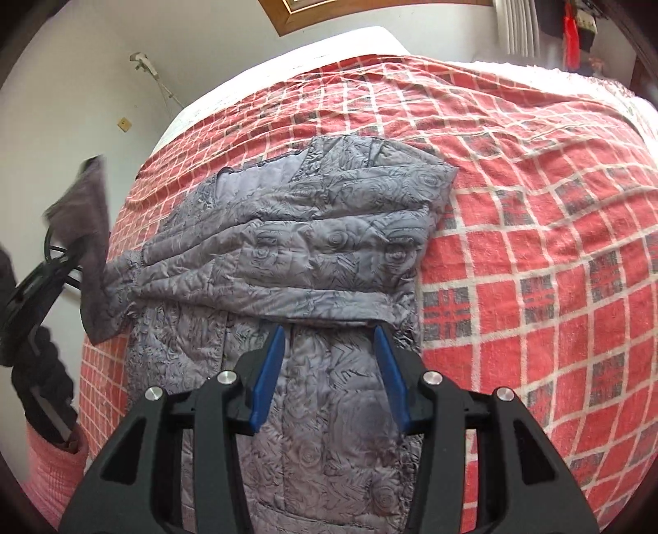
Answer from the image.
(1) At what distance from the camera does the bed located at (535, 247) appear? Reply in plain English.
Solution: 18.7 cm, roughly.
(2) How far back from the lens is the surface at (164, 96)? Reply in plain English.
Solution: The camera is 117.5 cm from the surface at (164, 96).
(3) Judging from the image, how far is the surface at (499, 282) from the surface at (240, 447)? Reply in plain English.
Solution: About 27.9 cm, straight-line.
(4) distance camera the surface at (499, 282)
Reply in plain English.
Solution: 18.6 cm, roughly.
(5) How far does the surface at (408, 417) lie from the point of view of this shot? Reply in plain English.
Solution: That's 6.3 cm.
